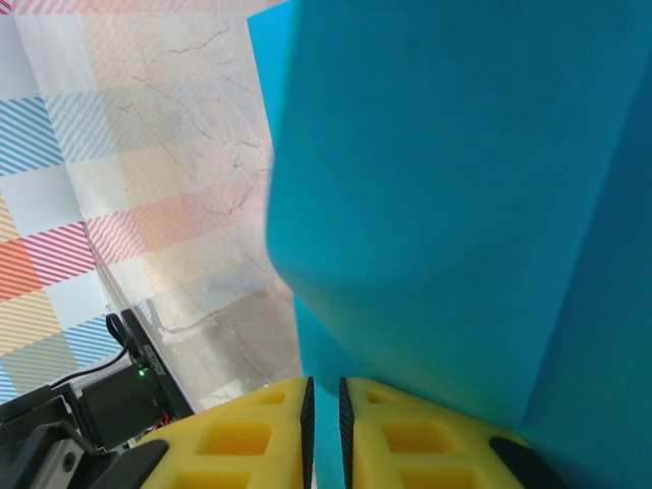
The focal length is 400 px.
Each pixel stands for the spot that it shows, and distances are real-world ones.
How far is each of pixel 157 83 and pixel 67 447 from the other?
0.130 metres

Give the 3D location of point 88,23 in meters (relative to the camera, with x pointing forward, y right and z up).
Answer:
(0.186, -0.110, 0.105)

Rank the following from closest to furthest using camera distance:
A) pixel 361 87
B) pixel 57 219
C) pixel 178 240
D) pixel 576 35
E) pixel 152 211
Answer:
1. pixel 576 35
2. pixel 361 87
3. pixel 178 240
4. pixel 152 211
5. pixel 57 219

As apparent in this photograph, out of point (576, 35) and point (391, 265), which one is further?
point (391, 265)

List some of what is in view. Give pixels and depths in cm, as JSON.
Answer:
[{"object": "teal paper", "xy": [458, 204], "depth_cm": 5.7}]

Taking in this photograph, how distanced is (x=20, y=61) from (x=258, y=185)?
526mm

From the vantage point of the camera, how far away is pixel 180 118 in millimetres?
133

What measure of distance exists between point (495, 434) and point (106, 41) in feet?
0.665

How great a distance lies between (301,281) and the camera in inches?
3.89

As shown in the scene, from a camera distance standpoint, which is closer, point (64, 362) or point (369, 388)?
point (369, 388)

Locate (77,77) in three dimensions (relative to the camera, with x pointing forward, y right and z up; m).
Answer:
(0.249, -0.153, 0.106)

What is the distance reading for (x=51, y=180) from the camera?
0.533 metres

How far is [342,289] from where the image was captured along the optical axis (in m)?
0.085

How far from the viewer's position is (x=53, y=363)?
64.4 cm

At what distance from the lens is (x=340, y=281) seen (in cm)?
8.5

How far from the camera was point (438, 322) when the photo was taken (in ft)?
0.220

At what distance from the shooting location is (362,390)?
0.080 m

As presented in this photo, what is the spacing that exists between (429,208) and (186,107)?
9.6 cm
